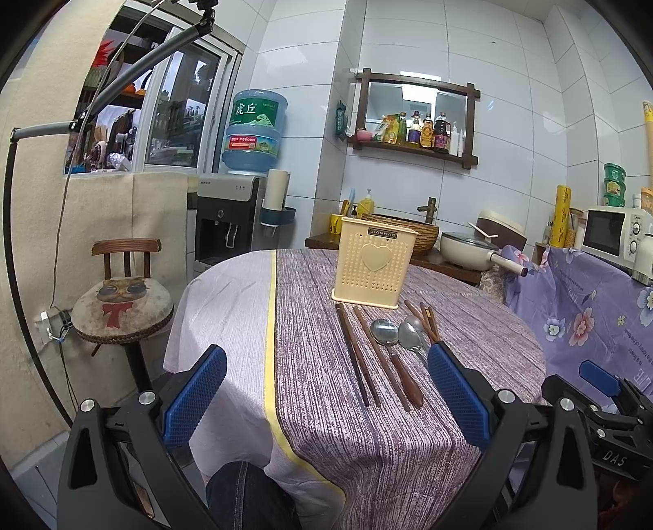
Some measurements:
Does the cream perforated utensil holder have a width larger than 11 in? Format: JSON
Answer:
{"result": false}
At what distance from the camera does the cloth seen at (286, 411) appear (inches)? Format: JSON
Answer:
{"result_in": 8.1}
